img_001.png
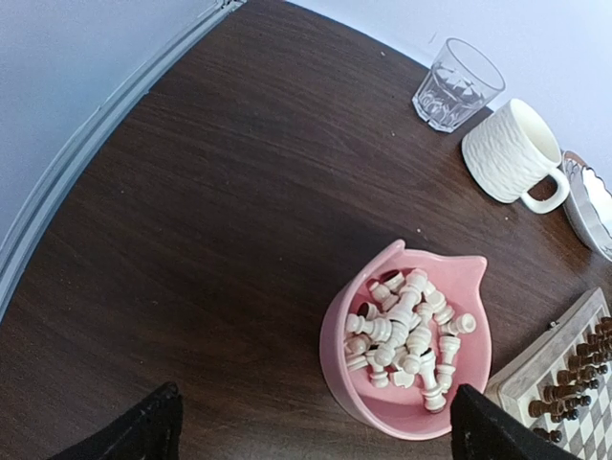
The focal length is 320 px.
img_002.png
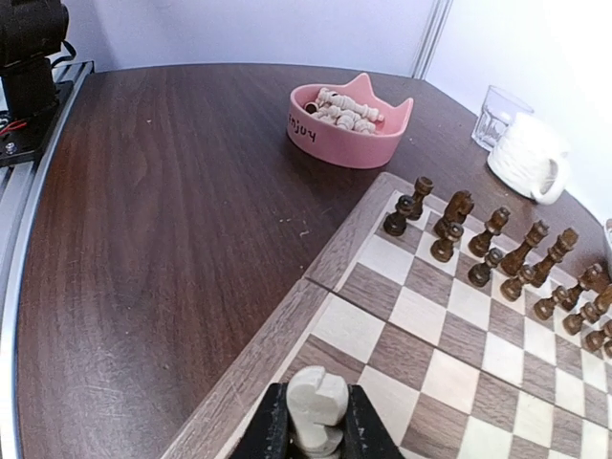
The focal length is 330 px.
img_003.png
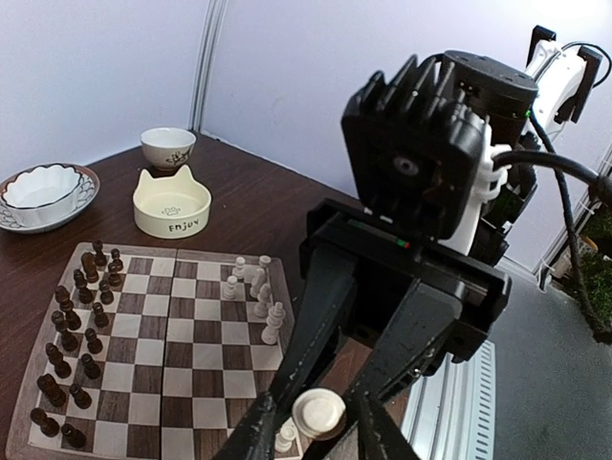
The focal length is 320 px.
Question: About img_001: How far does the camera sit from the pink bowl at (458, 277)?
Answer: ~221 mm.

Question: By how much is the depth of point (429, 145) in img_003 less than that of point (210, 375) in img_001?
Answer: 111 mm.

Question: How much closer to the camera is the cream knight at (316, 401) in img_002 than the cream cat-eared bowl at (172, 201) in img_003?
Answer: 436 mm.

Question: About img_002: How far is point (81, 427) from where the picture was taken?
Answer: ~107 mm.

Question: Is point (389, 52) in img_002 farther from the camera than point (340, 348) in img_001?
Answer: Yes.

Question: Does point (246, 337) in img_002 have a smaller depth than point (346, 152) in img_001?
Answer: Yes.

